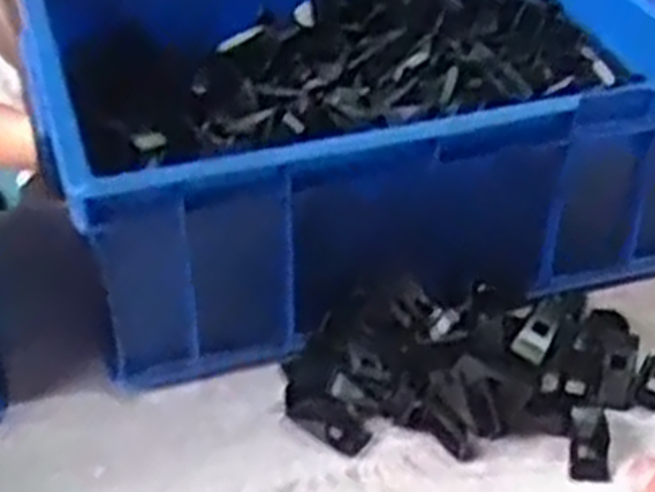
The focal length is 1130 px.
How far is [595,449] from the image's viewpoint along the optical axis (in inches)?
20.84

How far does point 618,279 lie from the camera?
2.045 feet

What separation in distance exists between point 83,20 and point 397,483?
35.3 centimetres

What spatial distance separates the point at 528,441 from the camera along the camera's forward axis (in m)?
0.53

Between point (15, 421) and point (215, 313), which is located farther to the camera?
point (215, 313)

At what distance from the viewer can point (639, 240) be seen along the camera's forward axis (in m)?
0.62

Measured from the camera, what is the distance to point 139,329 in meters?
0.55

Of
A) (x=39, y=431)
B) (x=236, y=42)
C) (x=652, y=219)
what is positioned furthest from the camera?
(x=236, y=42)

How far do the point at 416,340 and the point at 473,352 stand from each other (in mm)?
29

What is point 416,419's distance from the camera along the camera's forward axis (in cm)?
55.1

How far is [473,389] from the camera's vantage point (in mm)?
534

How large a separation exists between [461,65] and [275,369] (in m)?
0.21

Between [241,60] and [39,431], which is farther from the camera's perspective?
[241,60]

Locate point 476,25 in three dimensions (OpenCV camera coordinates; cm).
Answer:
(9.2, -13.7, 69.7)

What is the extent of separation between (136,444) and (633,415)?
24.1 cm

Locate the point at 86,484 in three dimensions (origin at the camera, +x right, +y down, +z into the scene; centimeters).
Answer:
(-11.0, 10.9, 51.9)

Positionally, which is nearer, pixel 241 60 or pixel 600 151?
pixel 600 151

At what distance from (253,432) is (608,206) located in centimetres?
22.2

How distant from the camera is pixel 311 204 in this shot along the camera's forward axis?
1.759 feet

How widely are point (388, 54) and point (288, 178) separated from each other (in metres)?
0.24

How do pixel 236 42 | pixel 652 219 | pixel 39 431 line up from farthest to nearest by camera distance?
pixel 236 42
pixel 652 219
pixel 39 431

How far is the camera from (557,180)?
56.5 centimetres

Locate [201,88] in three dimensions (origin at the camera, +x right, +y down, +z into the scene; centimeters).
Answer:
(-8.0, -10.1, 72.5)
